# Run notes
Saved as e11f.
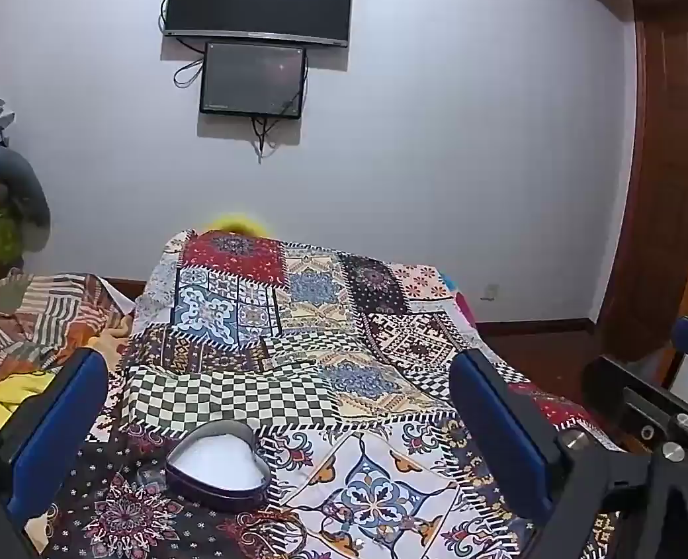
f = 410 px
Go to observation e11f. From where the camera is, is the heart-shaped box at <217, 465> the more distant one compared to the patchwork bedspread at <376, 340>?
No.

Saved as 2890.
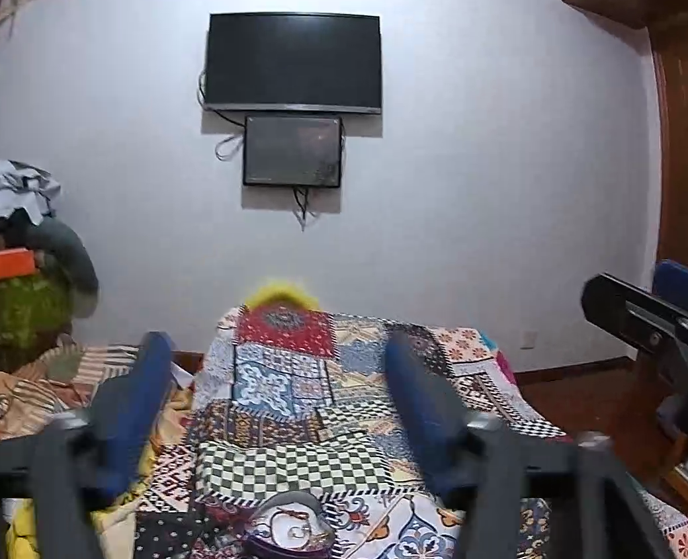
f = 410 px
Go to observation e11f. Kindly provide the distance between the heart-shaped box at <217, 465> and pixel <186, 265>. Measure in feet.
1.8 ft.

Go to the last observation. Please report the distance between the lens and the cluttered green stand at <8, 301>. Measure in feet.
3.8 ft.

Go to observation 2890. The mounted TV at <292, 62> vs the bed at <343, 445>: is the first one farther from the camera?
Yes.

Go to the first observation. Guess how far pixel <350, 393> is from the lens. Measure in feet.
1.7 ft.

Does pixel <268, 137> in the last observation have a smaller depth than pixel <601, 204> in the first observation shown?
Yes.

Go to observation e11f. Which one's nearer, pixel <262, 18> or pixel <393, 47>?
Pixel <262, 18>.

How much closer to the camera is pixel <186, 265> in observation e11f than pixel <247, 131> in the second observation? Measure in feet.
2.3 ft.

